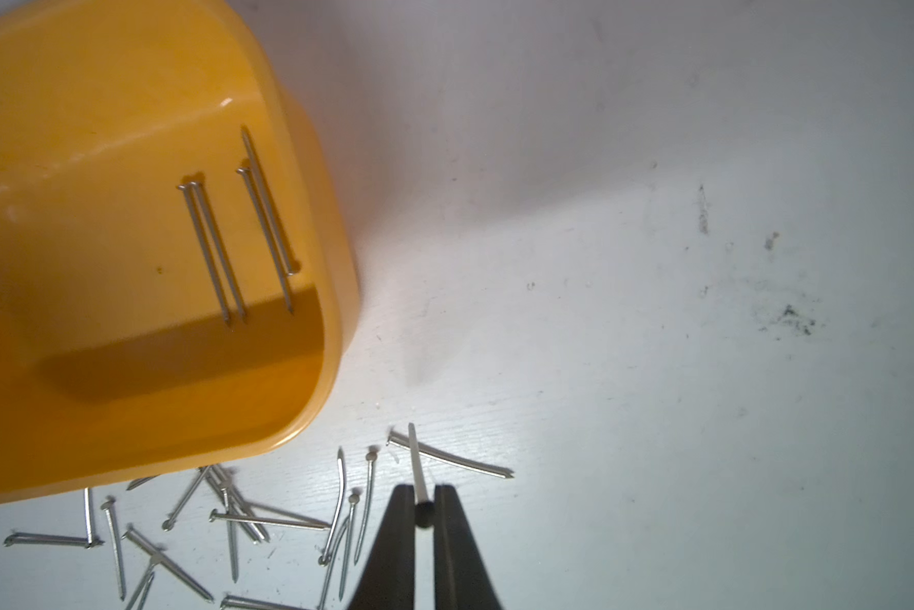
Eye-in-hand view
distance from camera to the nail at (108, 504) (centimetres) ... 23
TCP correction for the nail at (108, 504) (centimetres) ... left by 21; down by 13
